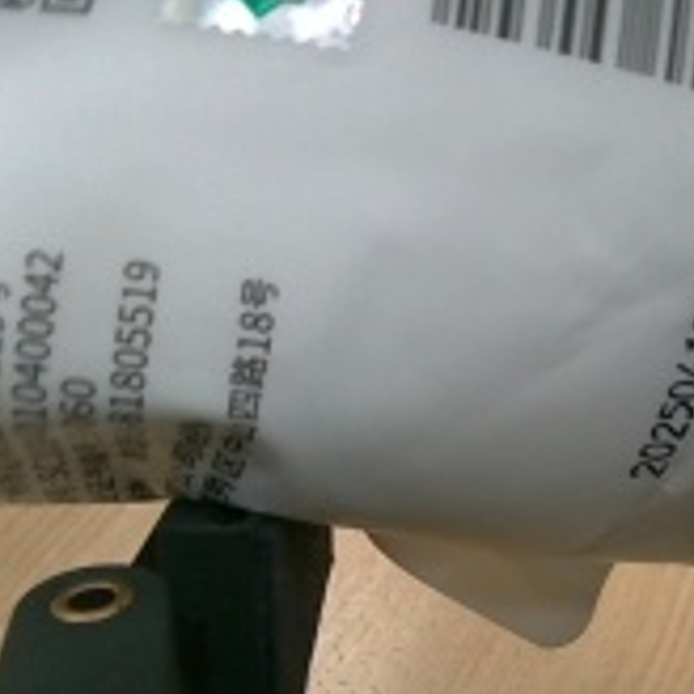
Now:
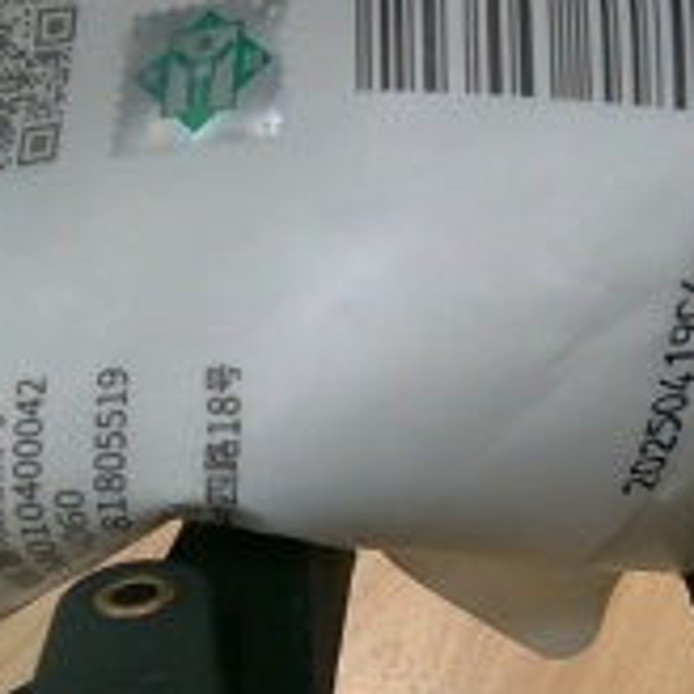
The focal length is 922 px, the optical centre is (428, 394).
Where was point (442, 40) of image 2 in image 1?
moved
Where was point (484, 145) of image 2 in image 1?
moved
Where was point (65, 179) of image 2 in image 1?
moved
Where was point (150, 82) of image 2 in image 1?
moved
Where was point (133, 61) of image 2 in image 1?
moved
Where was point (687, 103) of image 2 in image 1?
moved
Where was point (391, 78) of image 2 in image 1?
moved
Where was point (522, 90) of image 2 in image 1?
moved
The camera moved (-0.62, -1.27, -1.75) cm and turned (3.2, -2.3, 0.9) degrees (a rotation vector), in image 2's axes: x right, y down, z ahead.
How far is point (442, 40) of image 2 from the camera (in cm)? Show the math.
Same point in image 1: it moved, so can't triangulate
Estimated depth ≈ 6.3 cm
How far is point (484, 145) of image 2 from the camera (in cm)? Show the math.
Same point in image 1: it moved, so can't triangulate
Estimated depth ≈ 6.3 cm
